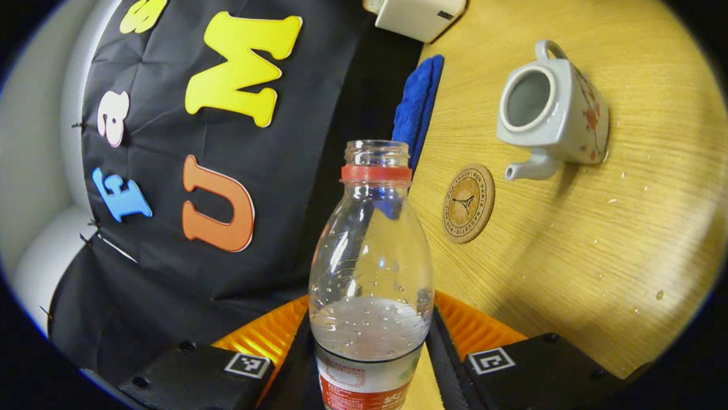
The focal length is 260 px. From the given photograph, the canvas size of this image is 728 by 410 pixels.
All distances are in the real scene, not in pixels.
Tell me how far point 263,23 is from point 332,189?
1.811ft

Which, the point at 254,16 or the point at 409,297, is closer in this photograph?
the point at 409,297

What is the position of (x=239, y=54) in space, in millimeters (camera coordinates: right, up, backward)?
(-326, 429, -482)

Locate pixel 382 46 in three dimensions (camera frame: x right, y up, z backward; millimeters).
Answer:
(43, 449, -514)

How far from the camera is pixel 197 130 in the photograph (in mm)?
565

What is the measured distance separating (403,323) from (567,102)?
130 mm

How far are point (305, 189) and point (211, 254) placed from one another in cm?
41.1

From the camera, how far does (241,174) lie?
24.42 inches

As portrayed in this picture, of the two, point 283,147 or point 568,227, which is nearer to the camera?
point 568,227

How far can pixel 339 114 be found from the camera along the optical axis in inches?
22.06

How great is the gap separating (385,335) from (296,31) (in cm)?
69.9

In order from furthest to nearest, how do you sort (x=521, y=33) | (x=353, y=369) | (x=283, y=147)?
1. (x=283, y=147)
2. (x=521, y=33)
3. (x=353, y=369)

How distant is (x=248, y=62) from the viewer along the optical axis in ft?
1.619

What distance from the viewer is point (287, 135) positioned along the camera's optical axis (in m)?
0.579

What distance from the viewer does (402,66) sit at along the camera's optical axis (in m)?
0.544

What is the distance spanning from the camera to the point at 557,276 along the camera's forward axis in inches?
4.53

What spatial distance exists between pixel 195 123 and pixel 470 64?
679mm

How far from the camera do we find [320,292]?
98mm

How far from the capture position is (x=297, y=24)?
1.540ft

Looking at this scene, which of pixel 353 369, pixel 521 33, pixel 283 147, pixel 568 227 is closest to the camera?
pixel 353 369

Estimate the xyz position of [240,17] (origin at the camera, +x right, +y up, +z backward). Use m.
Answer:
(-0.346, 0.565, -0.437)

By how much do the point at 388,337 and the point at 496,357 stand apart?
4.5cm

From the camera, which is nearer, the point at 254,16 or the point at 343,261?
the point at 343,261
